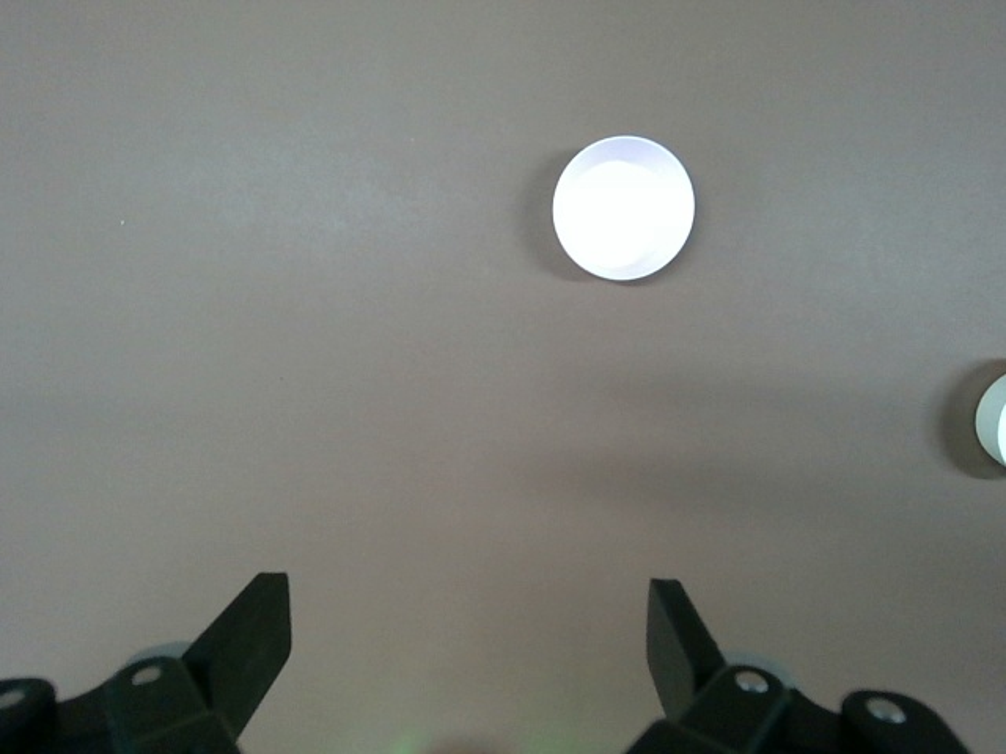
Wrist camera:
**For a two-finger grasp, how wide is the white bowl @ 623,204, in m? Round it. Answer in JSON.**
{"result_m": 0.12}

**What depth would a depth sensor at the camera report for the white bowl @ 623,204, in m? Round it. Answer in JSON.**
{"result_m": 0.55}

